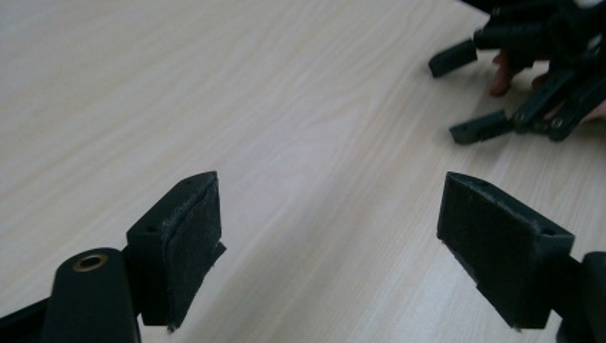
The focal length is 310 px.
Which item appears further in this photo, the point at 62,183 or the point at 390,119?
the point at 390,119

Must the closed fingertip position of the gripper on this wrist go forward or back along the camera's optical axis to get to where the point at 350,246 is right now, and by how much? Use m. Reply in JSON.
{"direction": "forward", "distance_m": 0.099}

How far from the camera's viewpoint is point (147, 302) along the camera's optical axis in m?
0.07

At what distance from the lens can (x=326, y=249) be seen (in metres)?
0.21

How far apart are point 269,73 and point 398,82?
0.12 meters

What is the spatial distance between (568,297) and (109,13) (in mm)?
381

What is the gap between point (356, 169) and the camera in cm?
24.4

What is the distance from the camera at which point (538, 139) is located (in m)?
0.28

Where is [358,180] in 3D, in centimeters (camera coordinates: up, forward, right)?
(-0.7, 23.8, 4.2)

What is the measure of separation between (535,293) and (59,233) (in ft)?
0.80

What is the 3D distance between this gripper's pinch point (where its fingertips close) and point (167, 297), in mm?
63

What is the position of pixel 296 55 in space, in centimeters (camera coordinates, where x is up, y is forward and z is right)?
(11.3, 30.0, -0.6)

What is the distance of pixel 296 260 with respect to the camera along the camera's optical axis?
8.03 inches

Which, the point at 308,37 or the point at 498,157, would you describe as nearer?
the point at 498,157

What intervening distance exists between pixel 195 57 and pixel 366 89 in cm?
16.0

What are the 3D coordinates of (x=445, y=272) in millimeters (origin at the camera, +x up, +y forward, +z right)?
(-69, 211, 97)

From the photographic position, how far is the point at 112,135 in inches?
9.20

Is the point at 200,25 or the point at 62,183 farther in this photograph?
the point at 200,25

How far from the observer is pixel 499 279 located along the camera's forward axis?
2.99 inches

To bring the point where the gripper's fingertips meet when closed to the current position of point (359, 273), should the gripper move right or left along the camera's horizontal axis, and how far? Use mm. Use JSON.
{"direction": "right", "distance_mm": 27}

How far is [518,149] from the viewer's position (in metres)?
0.27

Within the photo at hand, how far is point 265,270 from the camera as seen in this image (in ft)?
0.65

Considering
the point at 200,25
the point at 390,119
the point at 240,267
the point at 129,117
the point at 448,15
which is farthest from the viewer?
the point at 448,15

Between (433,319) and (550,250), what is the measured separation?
15.4 centimetres

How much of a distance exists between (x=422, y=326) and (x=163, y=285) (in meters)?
0.18

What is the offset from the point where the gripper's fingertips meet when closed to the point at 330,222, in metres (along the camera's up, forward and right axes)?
(-0.028, 0.106, 0.010)

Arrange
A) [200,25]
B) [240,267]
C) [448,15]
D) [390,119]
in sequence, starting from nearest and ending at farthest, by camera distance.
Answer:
[240,267] < [390,119] < [200,25] < [448,15]
